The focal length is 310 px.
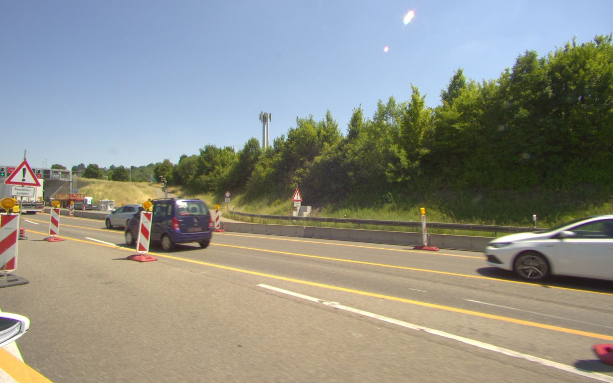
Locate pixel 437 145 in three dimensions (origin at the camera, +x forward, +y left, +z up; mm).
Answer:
(25332, -10576, 4049)

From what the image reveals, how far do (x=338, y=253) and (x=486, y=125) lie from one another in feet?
63.2

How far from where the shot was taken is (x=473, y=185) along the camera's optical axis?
22613 millimetres

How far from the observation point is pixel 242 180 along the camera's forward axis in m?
59.4

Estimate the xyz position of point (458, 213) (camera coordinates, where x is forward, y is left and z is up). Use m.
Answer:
(20.62, -9.95, -1.01)

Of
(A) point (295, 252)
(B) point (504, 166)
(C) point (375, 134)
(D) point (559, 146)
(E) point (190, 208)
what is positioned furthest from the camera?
(C) point (375, 134)

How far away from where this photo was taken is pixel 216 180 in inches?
2698

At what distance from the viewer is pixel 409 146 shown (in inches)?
1121

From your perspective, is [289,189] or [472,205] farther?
[289,189]

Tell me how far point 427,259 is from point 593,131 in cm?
1642

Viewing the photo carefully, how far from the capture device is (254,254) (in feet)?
31.9

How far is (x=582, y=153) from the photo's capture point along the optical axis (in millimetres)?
19984

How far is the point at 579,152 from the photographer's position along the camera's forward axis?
64.6 ft

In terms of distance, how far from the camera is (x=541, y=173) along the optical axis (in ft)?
66.3

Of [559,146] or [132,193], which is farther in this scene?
[132,193]

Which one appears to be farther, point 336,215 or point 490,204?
point 336,215

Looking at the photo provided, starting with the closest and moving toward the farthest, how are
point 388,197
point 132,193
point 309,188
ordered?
point 388,197
point 309,188
point 132,193

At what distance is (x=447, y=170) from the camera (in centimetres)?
2537

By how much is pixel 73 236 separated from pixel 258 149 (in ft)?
148

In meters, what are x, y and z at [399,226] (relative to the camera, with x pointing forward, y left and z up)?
(18.87, -5.60, -1.67)

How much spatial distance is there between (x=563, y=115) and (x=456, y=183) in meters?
7.68

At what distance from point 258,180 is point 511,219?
3653 cm

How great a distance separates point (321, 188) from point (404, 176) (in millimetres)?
9172
